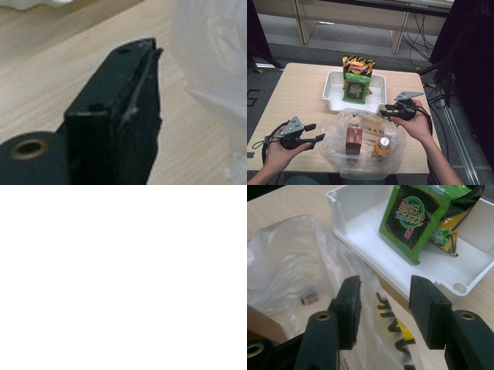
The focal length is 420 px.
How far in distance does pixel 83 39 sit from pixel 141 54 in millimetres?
177

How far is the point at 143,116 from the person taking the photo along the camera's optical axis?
0.089 m

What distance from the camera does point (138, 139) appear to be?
0.086 meters

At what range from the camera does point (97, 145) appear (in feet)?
0.245

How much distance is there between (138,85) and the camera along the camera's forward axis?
0.283ft

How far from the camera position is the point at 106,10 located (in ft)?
0.917

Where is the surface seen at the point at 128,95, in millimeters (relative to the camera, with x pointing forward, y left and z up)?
(81, -1, 0)

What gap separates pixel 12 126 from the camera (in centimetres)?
23.4

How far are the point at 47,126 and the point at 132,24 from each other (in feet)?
0.268

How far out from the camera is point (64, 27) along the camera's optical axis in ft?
0.897

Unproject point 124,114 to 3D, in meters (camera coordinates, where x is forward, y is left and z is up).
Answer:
(0.078, -0.001, -0.004)

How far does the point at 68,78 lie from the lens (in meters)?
0.250

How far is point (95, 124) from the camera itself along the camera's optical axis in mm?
73

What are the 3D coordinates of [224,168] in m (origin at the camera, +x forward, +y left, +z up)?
(0.206, -0.049, -0.037)
